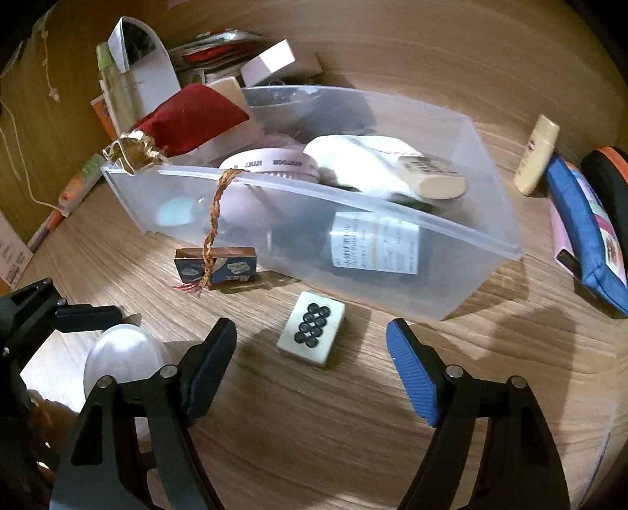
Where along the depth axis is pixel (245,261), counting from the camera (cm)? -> 13.2 cm
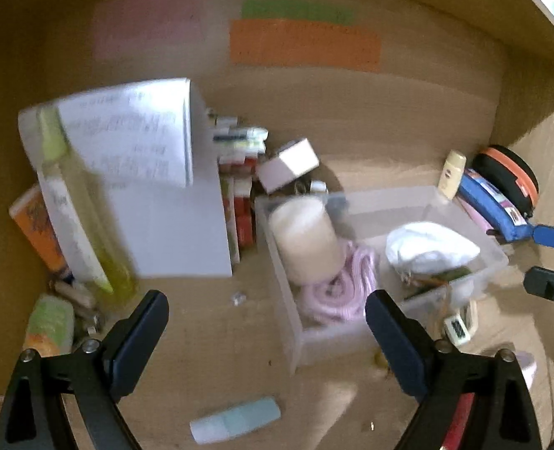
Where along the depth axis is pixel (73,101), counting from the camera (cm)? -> 13.0 cm
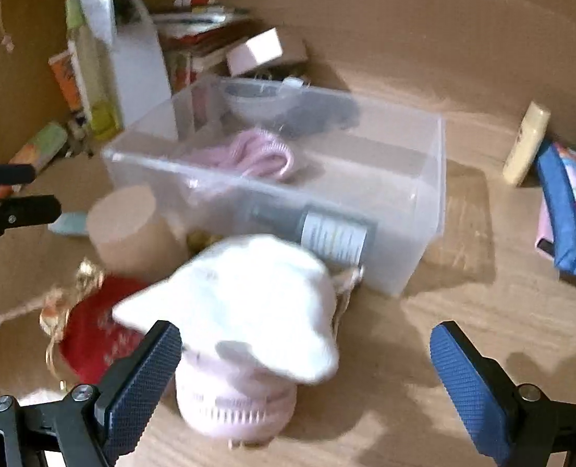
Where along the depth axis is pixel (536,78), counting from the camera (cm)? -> 25.0 cm
